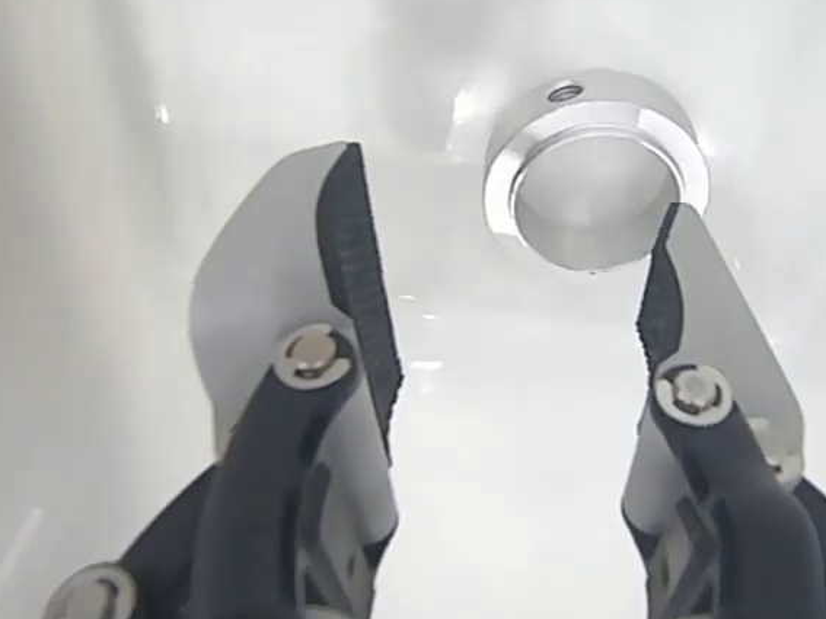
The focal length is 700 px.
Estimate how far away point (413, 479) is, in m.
0.24
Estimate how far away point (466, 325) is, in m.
0.19
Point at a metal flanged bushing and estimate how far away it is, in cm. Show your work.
Pixel: (595, 152)
Edge pixels: (484, 203), (695, 140)
Size in pixels = √((695 − 484)² + (203 − 140)²) = 220 px
True size ≈ 4.8 cm
Distance from the camera = focal length × true size / size in pixels = 700 × 4.8 / 220 = 15.3 cm
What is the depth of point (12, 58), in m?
0.15
